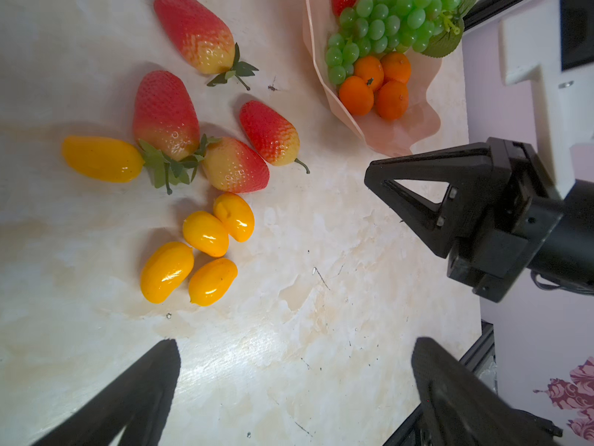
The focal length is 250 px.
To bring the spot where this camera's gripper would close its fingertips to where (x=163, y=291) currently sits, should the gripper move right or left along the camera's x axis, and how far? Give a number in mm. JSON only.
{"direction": "left", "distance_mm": 84}

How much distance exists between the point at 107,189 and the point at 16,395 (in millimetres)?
111

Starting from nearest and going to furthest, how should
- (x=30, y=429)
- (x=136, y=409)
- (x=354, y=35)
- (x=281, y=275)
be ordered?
1. (x=136, y=409)
2. (x=30, y=429)
3. (x=281, y=275)
4. (x=354, y=35)

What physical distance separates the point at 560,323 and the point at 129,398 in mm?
818

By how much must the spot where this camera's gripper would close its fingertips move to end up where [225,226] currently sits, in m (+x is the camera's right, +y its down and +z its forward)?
(-0.053, -0.045, 0.093)

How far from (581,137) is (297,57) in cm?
23.3

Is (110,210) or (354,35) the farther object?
(354,35)

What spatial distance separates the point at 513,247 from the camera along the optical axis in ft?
0.43

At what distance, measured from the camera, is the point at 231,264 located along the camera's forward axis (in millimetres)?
192

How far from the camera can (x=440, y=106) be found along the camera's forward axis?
50.5 centimetres

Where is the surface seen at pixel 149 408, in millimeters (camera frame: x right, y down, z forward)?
(-49, 58, 84)

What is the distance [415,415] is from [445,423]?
1.333ft

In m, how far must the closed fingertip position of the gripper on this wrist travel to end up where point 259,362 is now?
0.15

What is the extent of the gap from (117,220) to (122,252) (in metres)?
0.02

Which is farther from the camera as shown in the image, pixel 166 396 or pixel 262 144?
pixel 262 144

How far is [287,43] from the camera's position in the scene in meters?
0.25

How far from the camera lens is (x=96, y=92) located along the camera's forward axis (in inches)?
5.96

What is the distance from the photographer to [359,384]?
31.3 centimetres

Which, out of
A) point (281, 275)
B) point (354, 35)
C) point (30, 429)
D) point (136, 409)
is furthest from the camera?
point (354, 35)

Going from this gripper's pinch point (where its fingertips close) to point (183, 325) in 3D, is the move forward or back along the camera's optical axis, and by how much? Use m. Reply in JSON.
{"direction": "forward", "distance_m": 0.087}

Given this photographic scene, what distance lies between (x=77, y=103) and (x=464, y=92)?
74.4 cm

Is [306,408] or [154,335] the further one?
[306,408]

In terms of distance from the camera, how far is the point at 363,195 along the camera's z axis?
0.33 meters

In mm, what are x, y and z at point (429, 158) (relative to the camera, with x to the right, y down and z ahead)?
(96, -44, 181)

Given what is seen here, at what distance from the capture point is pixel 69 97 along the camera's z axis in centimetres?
14.4

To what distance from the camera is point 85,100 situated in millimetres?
148

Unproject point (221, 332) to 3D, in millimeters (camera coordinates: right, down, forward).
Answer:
(-61, 82, 202)
